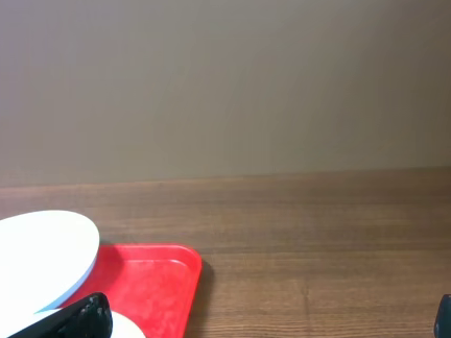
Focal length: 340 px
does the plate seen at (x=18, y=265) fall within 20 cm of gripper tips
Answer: No
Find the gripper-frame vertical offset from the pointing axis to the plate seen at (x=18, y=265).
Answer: Down 17.2 cm
